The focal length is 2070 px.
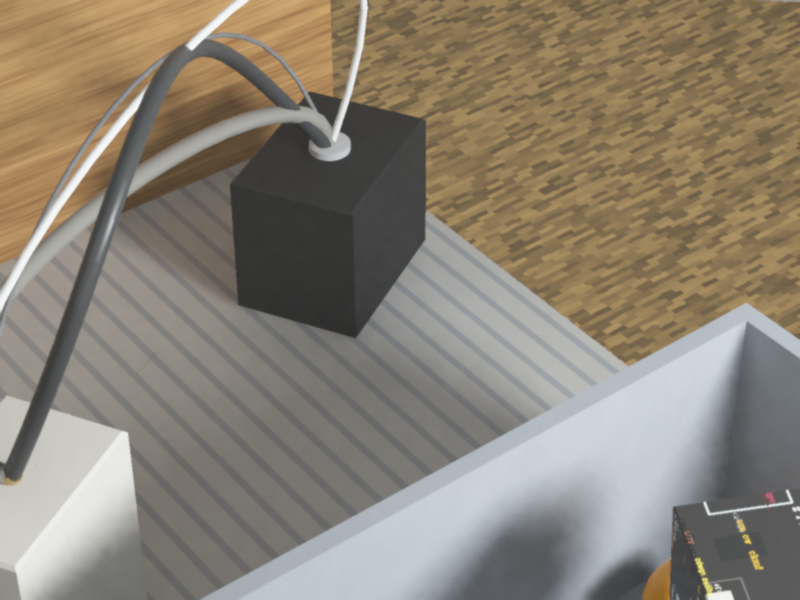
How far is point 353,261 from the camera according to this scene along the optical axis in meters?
1.337

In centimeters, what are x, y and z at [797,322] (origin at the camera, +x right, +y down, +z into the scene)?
(54.5, 3.1, 283.7)

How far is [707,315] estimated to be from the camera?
2.849 m

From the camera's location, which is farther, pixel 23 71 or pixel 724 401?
pixel 23 71

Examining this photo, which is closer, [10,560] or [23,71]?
[10,560]

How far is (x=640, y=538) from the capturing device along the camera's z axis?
46.28 inches

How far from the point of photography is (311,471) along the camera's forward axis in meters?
1.281

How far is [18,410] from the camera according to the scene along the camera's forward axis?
110.8cm

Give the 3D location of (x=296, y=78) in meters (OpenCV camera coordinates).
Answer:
(-0.067, -0.144, 1.342)

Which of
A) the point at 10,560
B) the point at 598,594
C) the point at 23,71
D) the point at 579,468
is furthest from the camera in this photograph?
the point at 23,71

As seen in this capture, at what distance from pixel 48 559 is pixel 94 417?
0.279 meters

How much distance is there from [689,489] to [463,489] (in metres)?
0.195

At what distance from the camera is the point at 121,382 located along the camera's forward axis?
4.419ft

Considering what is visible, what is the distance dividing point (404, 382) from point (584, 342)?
0.126 meters

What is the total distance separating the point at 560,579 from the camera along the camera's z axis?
3.752 ft

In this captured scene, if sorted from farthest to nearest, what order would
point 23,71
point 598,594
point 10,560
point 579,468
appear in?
point 23,71 > point 598,594 > point 579,468 > point 10,560

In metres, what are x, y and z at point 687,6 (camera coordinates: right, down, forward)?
(0.484, -0.494, 3.483)

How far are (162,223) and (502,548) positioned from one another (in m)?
0.486

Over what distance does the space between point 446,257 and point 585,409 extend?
39.1 cm

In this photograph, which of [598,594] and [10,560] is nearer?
[10,560]

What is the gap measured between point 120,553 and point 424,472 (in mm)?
228

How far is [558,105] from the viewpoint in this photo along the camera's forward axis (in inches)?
128.07

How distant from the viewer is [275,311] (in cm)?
139.4
